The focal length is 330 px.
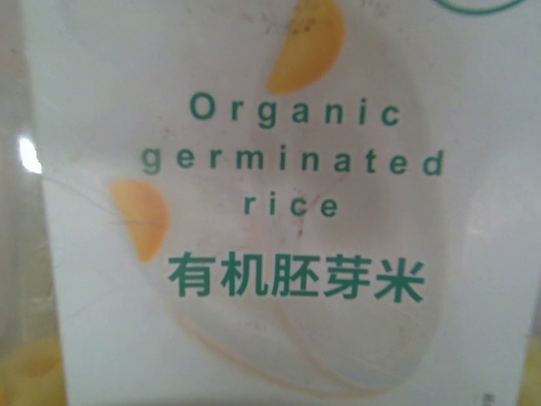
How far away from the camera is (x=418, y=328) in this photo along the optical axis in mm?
71

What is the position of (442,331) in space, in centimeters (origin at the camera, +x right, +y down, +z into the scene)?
(3.8, 2.7, 7.1)

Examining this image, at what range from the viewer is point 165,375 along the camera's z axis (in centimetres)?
7.1

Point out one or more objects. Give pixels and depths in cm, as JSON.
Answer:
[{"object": "white-label bottle", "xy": [254, 211], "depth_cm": 6.5}]

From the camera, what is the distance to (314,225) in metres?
0.07

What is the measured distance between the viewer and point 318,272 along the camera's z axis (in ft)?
0.22

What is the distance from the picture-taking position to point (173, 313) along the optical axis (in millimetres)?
70

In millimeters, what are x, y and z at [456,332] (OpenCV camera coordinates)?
(41, 28, 71)

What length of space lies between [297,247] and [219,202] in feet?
0.06

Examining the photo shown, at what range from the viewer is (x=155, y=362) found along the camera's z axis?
0.07 meters

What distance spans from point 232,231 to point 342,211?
22 millimetres

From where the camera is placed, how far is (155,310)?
70 millimetres

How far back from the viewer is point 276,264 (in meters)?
0.07

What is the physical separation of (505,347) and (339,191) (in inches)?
1.93
